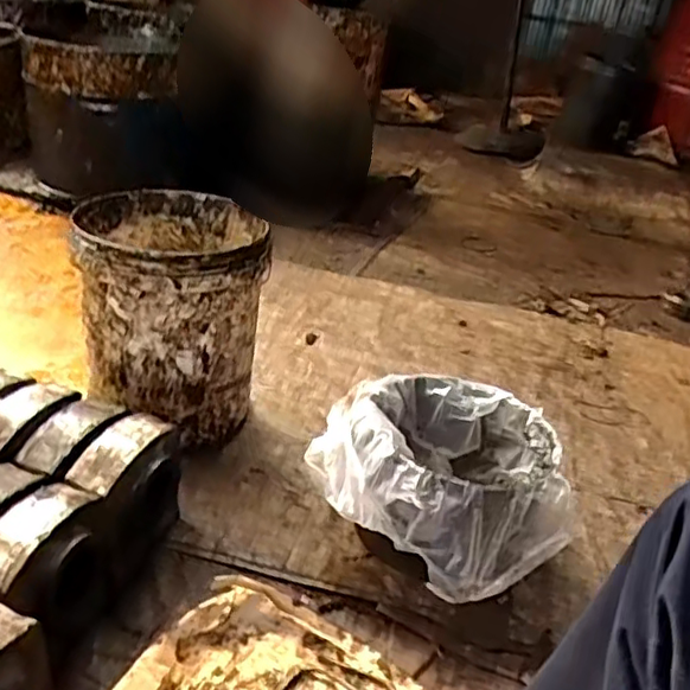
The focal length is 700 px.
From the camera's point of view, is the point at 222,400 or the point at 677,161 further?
the point at 677,161

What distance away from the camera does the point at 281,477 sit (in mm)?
1117

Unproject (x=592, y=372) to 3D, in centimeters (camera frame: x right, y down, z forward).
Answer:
(49.4, 5.6, 140.5)

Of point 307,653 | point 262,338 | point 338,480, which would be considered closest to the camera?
point 307,653

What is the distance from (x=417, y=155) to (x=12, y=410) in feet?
6.03

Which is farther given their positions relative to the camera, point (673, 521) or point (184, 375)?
point (184, 375)

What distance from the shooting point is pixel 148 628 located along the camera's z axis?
87.1 centimetres

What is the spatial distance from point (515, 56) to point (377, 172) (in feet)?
2.19

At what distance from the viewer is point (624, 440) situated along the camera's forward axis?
1252 mm

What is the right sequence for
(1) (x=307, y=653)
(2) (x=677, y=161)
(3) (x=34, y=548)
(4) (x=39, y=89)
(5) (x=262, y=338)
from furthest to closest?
(2) (x=677, y=161) → (4) (x=39, y=89) → (5) (x=262, y=338) → (1) (x=307, y=653) → (3) (x=34, y=548)

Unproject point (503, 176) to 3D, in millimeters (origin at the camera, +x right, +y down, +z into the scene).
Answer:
(484, -516, 2150)

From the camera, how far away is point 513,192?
81.83 inches

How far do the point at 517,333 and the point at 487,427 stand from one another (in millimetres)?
475

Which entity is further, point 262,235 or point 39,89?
point 39,89

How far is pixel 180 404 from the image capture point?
3.550 ft

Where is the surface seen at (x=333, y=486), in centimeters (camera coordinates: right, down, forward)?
(-1.5, 18.9, 93.8)

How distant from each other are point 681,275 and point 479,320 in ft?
1.68

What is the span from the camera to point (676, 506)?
508 millimetres

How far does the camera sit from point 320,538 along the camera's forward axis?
1.01 meters

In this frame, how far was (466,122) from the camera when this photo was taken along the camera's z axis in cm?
270.7

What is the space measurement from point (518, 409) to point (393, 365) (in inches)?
15.39

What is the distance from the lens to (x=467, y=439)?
1.09m

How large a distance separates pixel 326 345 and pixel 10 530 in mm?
784
